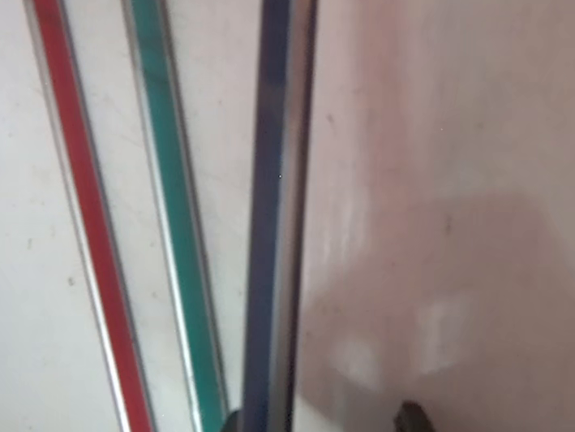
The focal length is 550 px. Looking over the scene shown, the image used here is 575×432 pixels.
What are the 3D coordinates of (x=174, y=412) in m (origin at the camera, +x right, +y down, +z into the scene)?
(-0.026, 0.042, 0.139)

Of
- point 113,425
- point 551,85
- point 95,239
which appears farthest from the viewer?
point 113,425

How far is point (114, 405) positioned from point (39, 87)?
0.241 ft

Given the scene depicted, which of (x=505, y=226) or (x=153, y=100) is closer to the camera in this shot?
(x=505, y=226)

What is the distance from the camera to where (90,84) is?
4.77 inches

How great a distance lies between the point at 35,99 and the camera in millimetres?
133

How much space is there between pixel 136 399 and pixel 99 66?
0.243 feet

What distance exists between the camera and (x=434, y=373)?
9.5 centimetres

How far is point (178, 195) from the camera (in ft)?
0.373

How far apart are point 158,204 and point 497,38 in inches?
2.88

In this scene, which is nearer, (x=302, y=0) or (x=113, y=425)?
(x=302, y=0)

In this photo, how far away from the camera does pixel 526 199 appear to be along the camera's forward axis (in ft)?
0.252

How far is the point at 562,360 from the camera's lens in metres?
0.082

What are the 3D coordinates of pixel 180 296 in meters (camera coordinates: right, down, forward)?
(-0.022, 0.015, 0.120)

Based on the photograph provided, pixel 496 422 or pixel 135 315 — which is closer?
pixel 496 422

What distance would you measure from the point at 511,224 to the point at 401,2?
3.5cm

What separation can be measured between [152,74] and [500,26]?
0.066m

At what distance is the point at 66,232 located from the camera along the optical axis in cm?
14.2

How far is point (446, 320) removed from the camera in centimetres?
9.0

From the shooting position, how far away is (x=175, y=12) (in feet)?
0.334

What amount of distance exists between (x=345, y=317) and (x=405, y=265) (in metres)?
0.017

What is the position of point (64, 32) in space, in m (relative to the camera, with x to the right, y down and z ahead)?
(-0.049, -0.038, 0.120)

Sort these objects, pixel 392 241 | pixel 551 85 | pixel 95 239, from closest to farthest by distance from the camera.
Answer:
pixel 551 85
pixel 392 241
pixel 95 239
